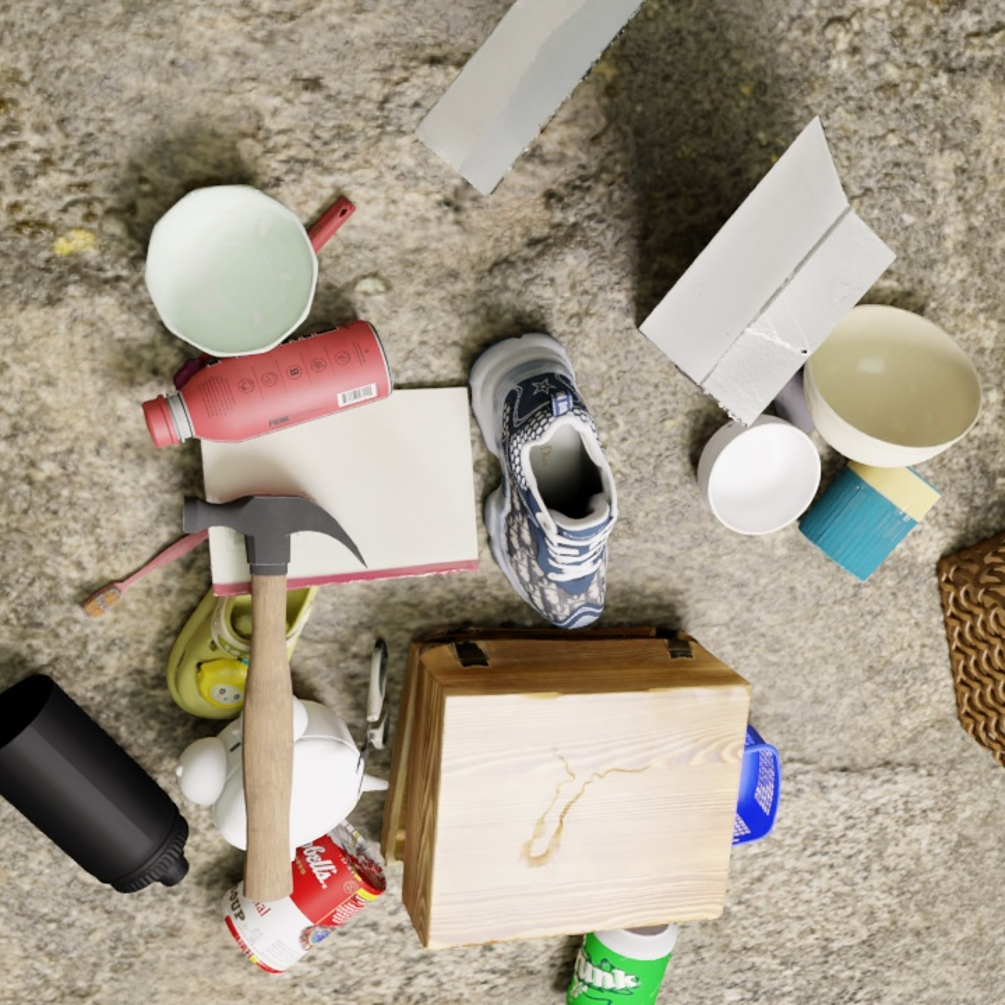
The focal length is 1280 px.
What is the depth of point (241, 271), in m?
0.872
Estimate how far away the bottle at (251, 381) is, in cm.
94.1
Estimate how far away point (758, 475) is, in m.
1.087
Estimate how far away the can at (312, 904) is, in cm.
112.8
